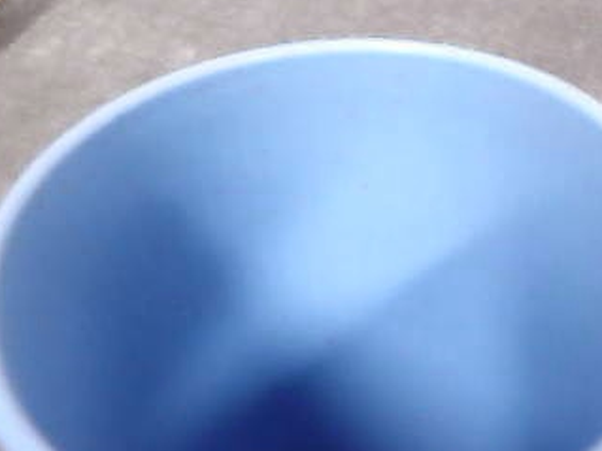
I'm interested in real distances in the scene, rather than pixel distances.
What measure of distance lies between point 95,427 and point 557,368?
60mm

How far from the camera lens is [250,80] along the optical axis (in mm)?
112

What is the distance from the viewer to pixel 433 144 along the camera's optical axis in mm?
114

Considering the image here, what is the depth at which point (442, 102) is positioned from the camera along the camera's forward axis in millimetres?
110

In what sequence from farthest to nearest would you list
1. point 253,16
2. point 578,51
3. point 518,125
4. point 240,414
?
1. point 253,16
2. point 578,51
3. point 240,414
4. point 518,125

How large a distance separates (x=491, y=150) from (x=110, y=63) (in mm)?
211

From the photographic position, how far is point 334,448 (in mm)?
149

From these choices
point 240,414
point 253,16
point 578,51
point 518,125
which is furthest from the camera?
point 253,16

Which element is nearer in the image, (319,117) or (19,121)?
(319,117)

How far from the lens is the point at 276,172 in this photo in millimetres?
120

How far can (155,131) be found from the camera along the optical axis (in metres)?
0.109

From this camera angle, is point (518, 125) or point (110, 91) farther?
point (110, 91)

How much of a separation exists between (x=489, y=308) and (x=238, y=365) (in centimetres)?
4.0

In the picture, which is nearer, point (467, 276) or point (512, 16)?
point (467, 276)

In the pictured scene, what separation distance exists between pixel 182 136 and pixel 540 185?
46 millimetres

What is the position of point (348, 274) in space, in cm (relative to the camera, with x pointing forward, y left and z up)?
(12.9, -0.7, -0.8)

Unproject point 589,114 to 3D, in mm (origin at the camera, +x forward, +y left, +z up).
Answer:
(95, -32, 13)

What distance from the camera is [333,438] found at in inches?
5.83

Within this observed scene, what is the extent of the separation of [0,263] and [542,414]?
0.073 metres

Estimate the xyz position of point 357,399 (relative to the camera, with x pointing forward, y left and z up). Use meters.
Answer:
(0.143, -0.010, -0.030)

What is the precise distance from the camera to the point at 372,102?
11.4cm

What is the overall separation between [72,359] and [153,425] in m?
0.024

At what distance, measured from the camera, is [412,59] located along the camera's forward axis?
10.9 cm
